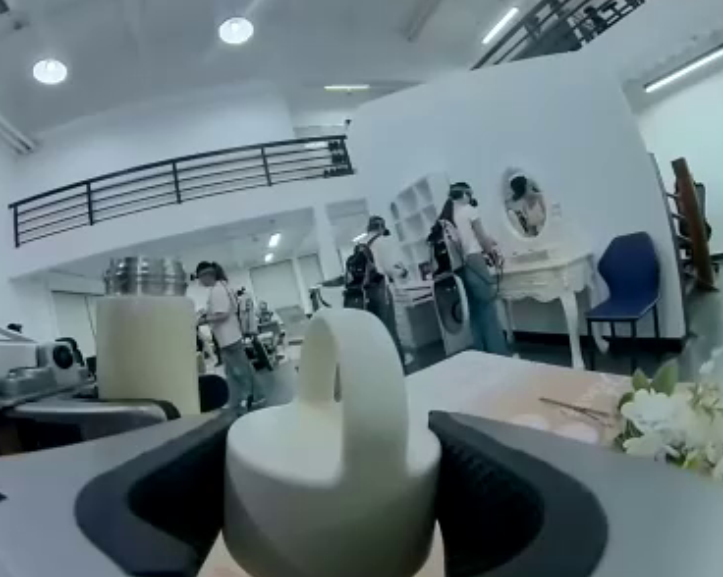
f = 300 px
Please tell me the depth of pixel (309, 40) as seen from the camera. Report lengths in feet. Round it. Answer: 14
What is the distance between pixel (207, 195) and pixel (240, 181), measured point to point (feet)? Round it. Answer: 2
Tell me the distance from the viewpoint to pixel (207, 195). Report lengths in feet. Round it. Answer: 13
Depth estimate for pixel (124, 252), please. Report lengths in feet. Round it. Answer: 12
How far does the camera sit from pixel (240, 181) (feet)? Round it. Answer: 14
